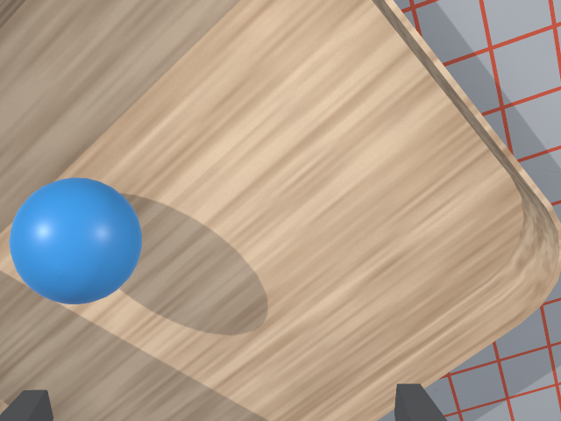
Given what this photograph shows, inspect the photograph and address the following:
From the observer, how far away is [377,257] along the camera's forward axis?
0.882 feet

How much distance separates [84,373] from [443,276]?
17.5 cm

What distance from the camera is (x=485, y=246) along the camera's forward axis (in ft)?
0.88

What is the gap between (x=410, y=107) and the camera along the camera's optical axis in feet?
0.79

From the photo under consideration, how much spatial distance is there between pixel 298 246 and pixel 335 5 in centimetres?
10.1

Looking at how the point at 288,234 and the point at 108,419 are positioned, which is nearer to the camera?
the point at 288,234

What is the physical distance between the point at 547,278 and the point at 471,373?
81 mm

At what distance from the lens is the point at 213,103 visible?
23.8 centimetres

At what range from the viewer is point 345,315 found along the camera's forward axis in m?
0.28

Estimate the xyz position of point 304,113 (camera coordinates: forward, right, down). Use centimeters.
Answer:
(24.1, 1.0, -3.9)

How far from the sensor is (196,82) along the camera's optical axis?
0.23m

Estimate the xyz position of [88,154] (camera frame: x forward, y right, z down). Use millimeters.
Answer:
(244, -78, -23)

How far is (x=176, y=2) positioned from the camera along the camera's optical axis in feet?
0.73

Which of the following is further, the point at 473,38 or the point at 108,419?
the point at 108,419

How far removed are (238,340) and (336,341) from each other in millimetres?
46

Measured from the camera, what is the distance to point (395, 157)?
0.25 m
